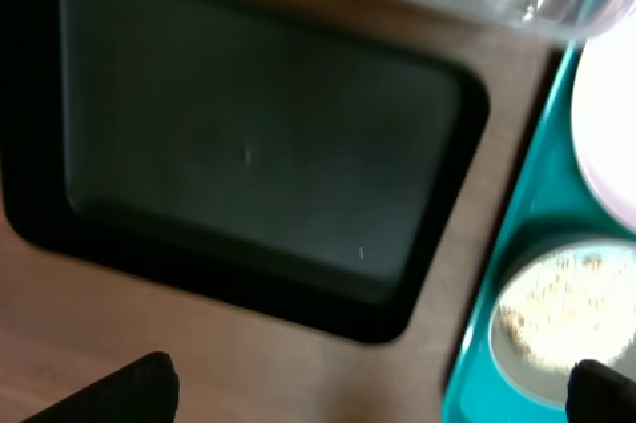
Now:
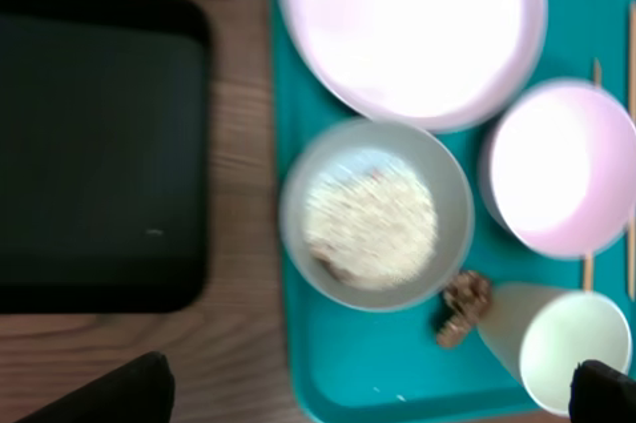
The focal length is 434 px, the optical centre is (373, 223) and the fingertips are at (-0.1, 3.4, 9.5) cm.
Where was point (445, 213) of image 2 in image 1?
out of view
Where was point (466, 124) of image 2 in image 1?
out of view
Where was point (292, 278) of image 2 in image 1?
[474, 326]
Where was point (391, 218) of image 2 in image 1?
[593, 313]
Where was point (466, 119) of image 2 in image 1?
out of view
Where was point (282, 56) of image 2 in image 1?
[546, 119]
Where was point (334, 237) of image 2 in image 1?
[529, 310]
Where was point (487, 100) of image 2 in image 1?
out of view
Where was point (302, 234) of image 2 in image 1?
[501, 298]
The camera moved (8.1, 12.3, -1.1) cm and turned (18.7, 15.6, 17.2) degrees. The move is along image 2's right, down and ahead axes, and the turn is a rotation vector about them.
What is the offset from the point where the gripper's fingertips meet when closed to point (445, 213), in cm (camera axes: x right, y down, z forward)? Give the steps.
Match in image 1: out of view, so can't triangulate
Estimated depth ≈ 30.4 cm
Right of the camera = (x - centre x) * depth / focal length = (445 - 373) * 30.4 / 434 = 5.0 cm
Down from the camera = (y - centre y) * depth / focal length = (213 - 223) * 30.4 / 434 = -0.7 cm
From the fingertips = (right, down, depth) - fingertips = (5.0, -0.7, 30.4) - (-0.1, 3.4, 9.5) = (5.1, -4.1, 20.9) cm
Between the fingers? no
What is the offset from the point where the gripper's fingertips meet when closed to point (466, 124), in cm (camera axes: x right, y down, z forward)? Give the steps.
Match in image 1: out of view, so can't triangulate
Estimated depth ≈ 30.7 cm
Right of the camera = (x - centre x) * depth / focal length = (466 - 373) * 30.7 / 434 = 6.6 cm
Down from the camera = (y - centre y) * depth / focal length = (124 - 223) * 30.7 / 434 = -7.0 cm
From the fingertips = (right, down, depth) - fingertips = (6.6, -7.0, 30.7) - (-0.1, 3.4, 9.5) = (6.7, -10.4, 21.2) cm
Between the fingers? no
